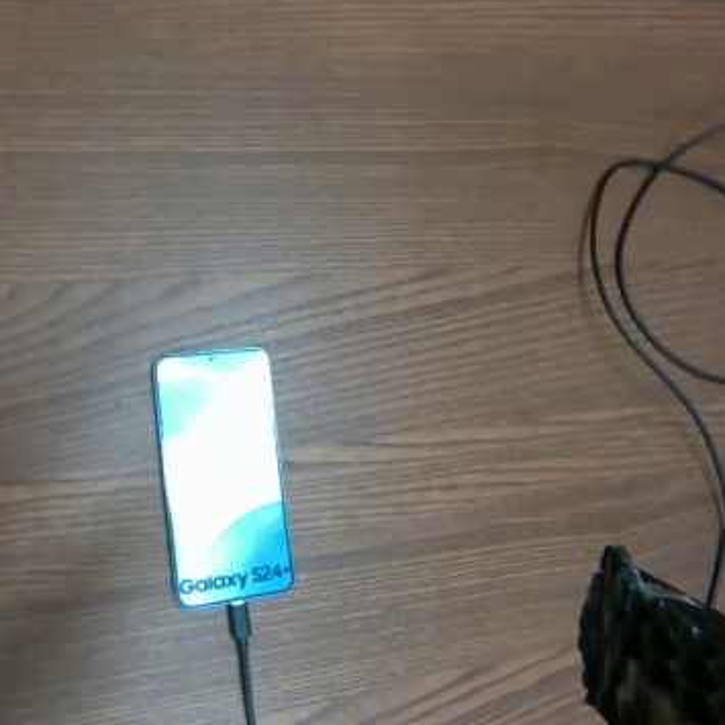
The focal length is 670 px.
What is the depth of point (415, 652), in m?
0.445
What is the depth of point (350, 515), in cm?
44.9
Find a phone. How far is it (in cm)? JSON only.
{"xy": [217, 417], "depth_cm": 42.8}
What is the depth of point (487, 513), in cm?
47.6
